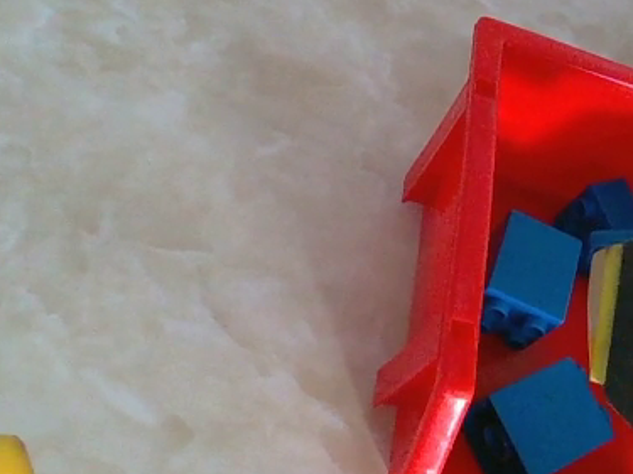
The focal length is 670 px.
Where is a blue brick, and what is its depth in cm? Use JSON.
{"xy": [529, 289], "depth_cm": 24.9}
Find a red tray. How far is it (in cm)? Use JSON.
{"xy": [547, 117], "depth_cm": 27.0}
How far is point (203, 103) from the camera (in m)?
0.290
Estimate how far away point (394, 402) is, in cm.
23.6
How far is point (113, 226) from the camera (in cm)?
25.4
